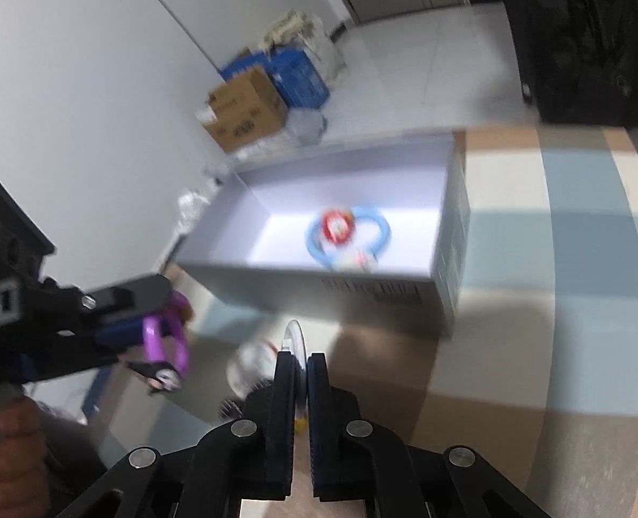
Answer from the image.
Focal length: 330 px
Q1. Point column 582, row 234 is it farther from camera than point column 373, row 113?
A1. nope

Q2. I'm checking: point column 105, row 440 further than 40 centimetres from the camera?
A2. nope

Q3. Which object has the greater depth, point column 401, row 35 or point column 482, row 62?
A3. point column 401, row 35

